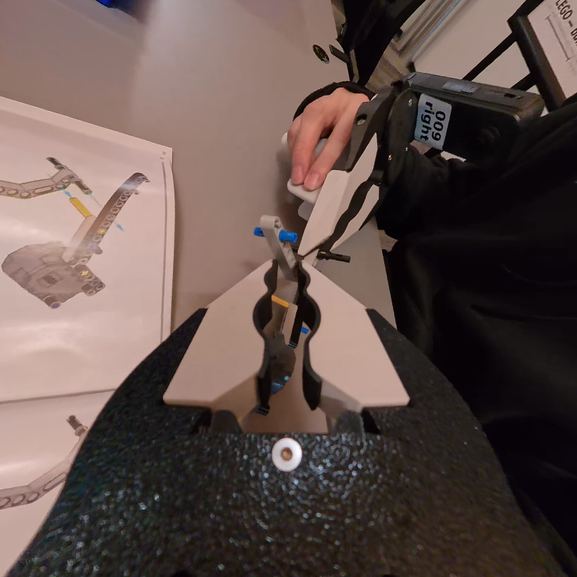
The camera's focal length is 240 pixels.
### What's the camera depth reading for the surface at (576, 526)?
20.4 cm

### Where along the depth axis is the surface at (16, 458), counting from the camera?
10.7 cm

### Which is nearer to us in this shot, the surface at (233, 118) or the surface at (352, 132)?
The surface at (352, 132)

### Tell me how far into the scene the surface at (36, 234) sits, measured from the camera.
13.1 cm

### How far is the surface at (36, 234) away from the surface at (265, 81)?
31.9 cm

